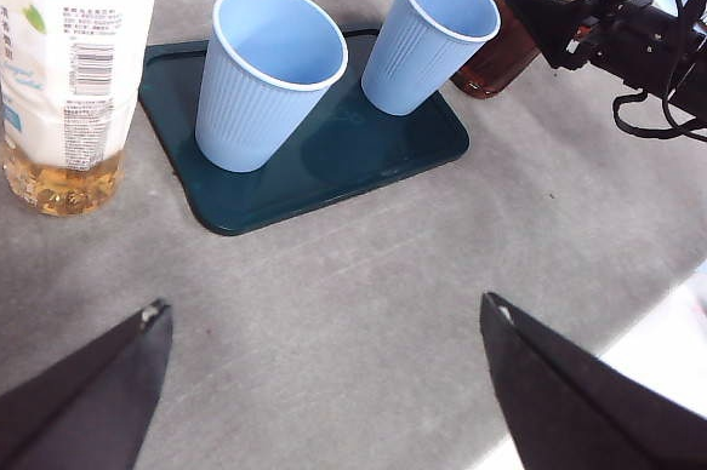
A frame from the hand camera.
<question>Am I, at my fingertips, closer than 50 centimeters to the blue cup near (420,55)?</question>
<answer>yep</answer>
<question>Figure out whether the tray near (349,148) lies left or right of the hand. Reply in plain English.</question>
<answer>From what I can see, right.</answer>
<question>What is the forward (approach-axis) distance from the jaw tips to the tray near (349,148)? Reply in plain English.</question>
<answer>Still 32.2 centimeters.</answer>
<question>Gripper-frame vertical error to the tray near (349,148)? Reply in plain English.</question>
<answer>It's 6.1 centimeters down in the gripper's frame.</answer>
